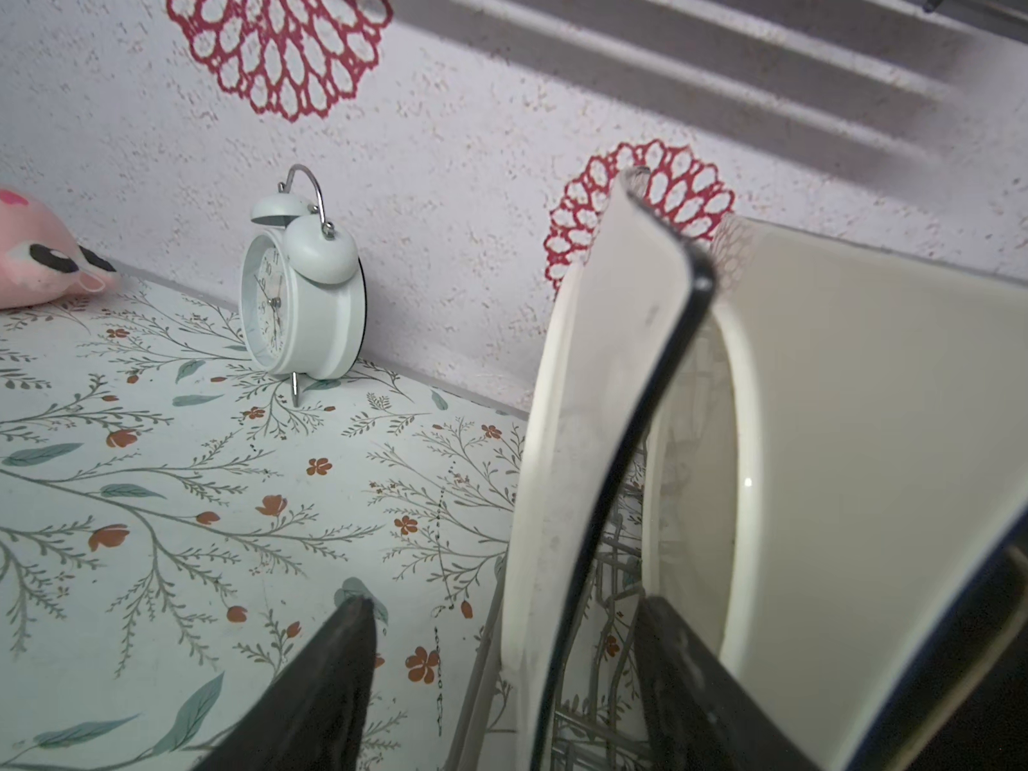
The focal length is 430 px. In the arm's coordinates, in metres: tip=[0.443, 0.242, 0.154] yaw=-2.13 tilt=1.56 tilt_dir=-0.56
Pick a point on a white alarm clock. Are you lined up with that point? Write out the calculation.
White alarm clock: at (302, 277)
Spot straight below the gripper: (501, 620)
Error right in the picture ≈ -0.136 m
Error up in the picture ≈ 0.232 m
Picture right, in the arm's axes = (cos(yaw), sin(yaw)) = (cos(-2.13), sin(-2.13)) = (-0.531, -0.848)
Picture up, in the arm's axes = (-sin(yaw), cos(yaw)) = (0.848, -0.531)
Move = error right * picture right + error up * picture up = -0.136 * (-0.531, -0.848) + 0.232 * (0.848, -0.531) = (0.269, -0.008) m
Goal = tip + move = (0.443, 0.242) + (0.269, -0.008) = (0.712, 0.234) m
Length of the move = sqrt(0.269^2 + (-0.008)^2) = 0.269 m
Lined up (within 0.02 m)? 0.269 >= 0.02, so no
